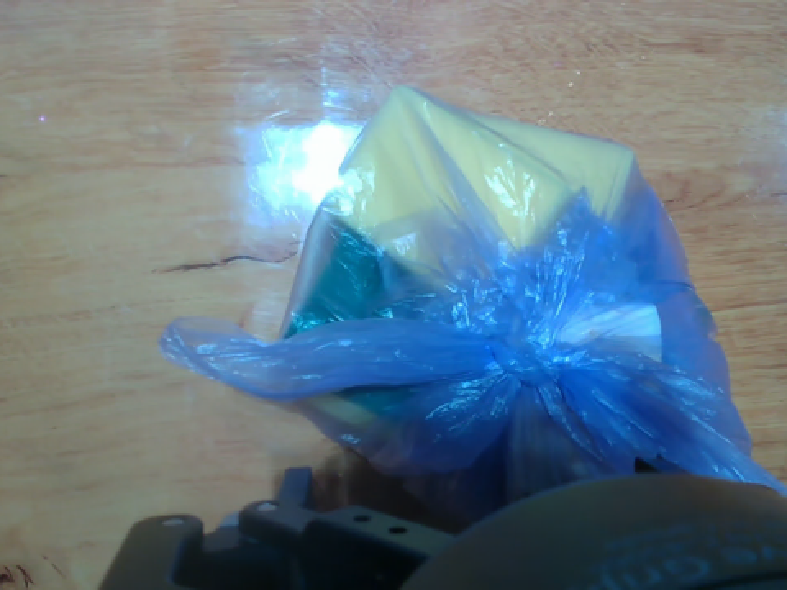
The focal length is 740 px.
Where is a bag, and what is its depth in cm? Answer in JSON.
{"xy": [497, 353], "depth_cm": 31.6}
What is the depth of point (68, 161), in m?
0.43
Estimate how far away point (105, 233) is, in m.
0.43
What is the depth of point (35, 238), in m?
0.43
